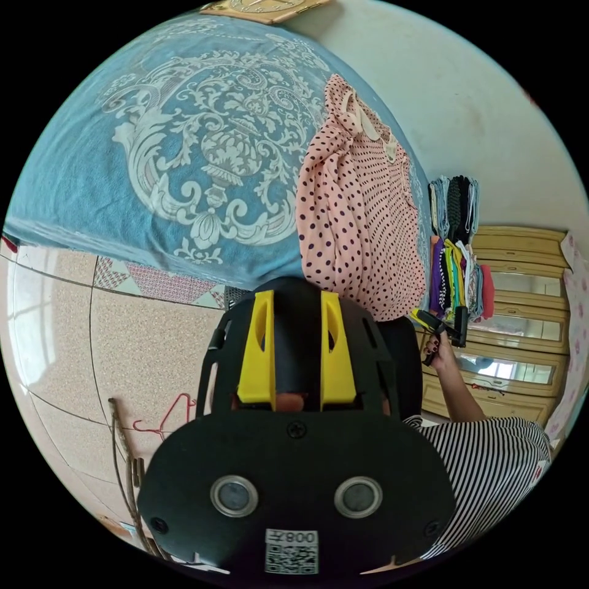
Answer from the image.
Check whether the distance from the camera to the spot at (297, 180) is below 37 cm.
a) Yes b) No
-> a
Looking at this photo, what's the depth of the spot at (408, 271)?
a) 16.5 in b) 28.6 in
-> a
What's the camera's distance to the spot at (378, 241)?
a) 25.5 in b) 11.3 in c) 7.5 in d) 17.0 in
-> b
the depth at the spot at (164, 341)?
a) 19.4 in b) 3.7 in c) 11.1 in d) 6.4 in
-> a
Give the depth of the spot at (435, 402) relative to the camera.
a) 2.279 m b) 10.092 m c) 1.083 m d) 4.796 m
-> c
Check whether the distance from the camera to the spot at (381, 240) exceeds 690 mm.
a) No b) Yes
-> a
